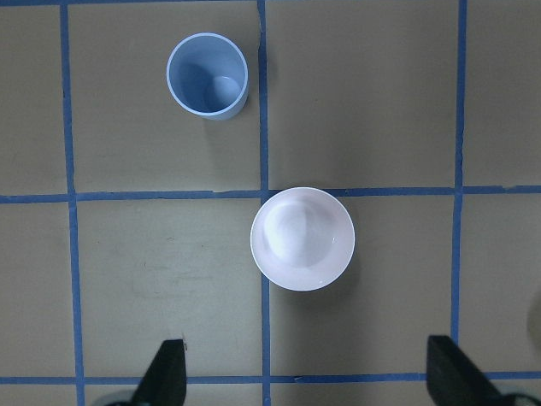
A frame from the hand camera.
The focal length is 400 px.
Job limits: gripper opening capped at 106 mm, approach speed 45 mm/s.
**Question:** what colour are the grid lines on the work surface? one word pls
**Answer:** Blue

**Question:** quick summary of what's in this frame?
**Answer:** A blue cup and a pale pink bowl sit on a grey-brown surface marked with a grid of blue lines, with dark gripper fingertips at the bottom edge.

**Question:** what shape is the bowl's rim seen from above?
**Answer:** Round

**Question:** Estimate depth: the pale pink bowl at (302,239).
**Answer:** 496mm

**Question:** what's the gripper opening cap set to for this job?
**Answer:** 106 mm

